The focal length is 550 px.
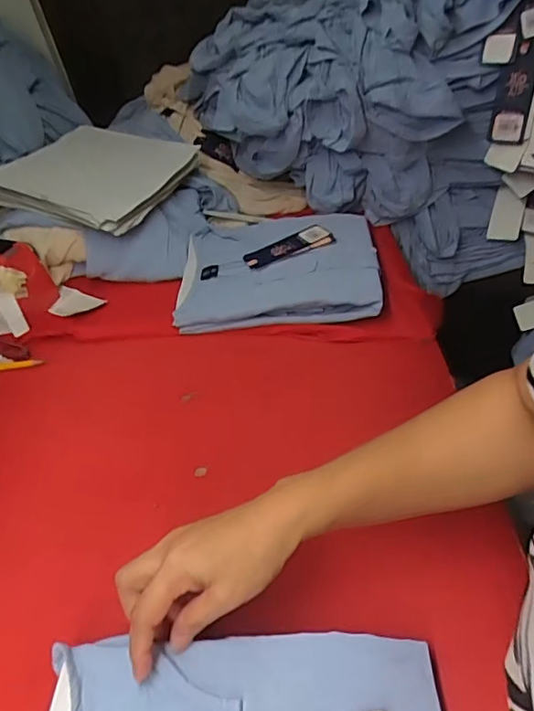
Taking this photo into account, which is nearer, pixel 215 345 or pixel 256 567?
pixel 256 567

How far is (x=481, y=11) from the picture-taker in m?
0.66

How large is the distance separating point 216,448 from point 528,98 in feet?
1.86

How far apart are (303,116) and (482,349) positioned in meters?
0.50

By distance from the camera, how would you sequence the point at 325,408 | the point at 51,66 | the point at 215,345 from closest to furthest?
the point at 325,408
the point at 215,345
the point at 51,66

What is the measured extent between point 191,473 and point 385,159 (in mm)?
502

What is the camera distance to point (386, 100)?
694 millimetres

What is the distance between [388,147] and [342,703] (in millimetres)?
646

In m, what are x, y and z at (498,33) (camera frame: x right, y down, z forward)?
(0.277, -0.385, 0.653)

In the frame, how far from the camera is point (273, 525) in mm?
370

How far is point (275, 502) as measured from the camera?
1.238 feet

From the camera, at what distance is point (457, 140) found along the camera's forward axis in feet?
2.44

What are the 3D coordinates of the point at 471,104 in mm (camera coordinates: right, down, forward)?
(268, -330, 717)

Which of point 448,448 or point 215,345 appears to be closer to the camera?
point 448,448

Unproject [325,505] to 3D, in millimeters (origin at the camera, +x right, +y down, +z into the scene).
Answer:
(40, 102, 372)

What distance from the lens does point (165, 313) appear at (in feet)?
2.26

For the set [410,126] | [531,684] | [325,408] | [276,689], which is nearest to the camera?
[531,684]

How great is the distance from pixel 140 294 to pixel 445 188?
463 millimetres

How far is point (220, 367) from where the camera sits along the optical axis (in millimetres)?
619

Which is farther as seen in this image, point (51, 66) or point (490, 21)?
point (51, 66)

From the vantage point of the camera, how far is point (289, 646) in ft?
1.18

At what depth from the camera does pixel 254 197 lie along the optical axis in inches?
34.20

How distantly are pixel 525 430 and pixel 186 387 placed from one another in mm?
348
